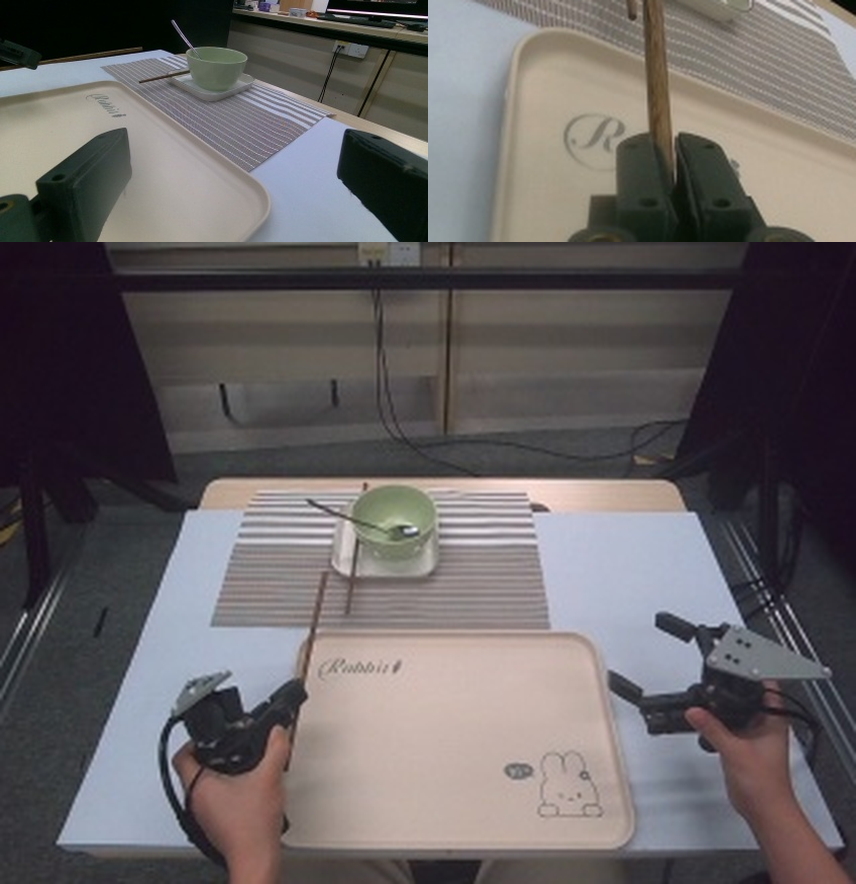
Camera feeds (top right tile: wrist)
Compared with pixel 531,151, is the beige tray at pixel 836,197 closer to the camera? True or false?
False.
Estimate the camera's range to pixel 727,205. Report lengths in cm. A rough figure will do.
8
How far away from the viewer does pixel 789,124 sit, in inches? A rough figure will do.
11
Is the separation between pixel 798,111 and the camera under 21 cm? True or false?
False.
